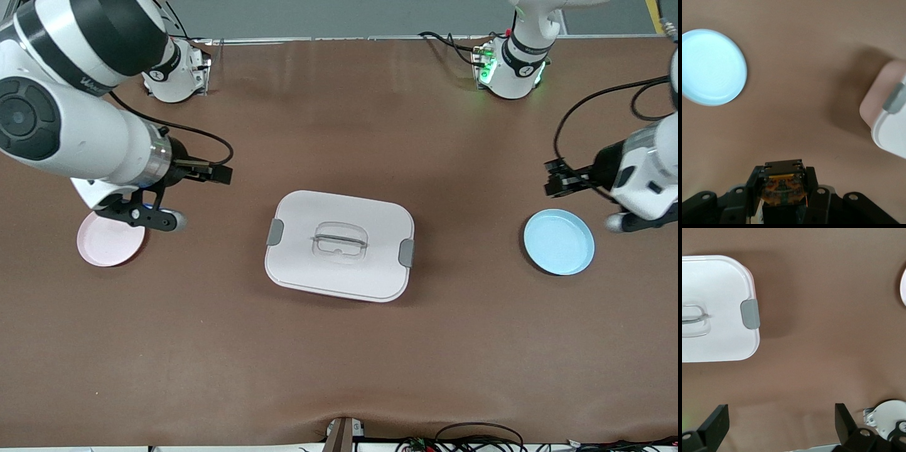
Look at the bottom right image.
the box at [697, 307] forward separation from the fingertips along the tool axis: 237 mm
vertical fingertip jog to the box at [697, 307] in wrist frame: 105 mm up
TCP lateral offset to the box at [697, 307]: 194 mm left
